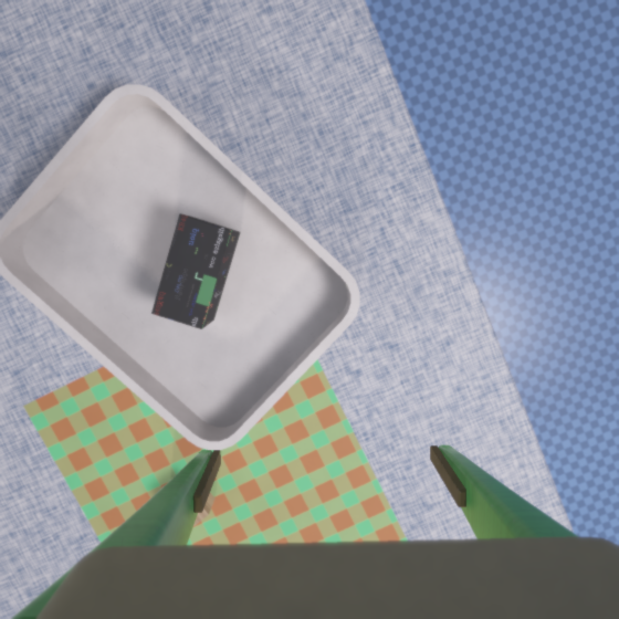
### Distance of the box seen at x=195, y=272 from the gripper fingertips, in inches? A rough figure will do.
approx. 9 in

### How far is the tray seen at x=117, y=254 from where the fingertips are, in inches? A rough figure will do.
approx. 12 in

### How much should the hand move in the plane normal to the approach direction to point right at the spot at x=69, y=101, in inches? A rough figure will do.
left: 7 in, up: 7 in

### How distant is the spot at x=491, y=430 from the gripper fingertips, in inches? A rough figure will do.
approx. 12 in

